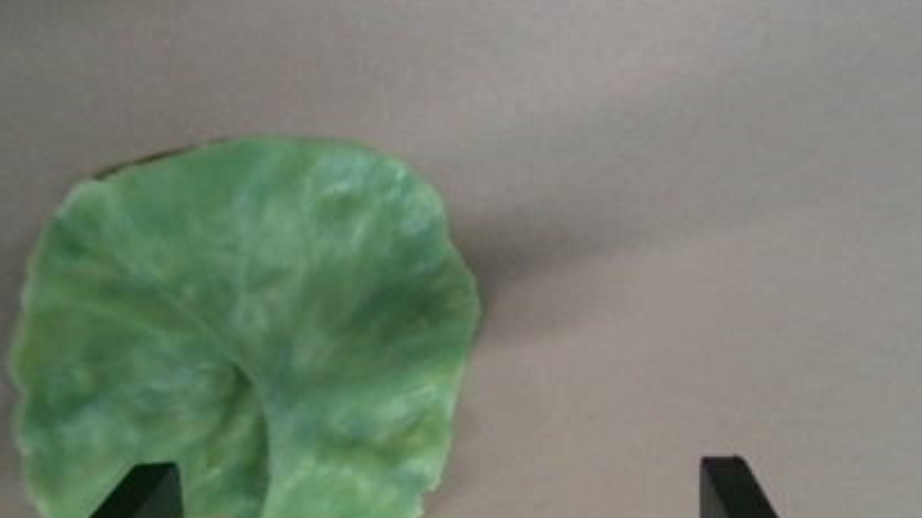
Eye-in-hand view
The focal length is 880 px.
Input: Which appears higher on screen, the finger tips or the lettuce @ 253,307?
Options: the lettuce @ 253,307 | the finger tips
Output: the lettuce @ 253,307
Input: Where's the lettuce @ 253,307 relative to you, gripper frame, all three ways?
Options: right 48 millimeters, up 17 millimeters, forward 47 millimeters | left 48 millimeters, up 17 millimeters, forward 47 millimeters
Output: left 48 millimeters, up 17 millimeters, forward 47 millimeters
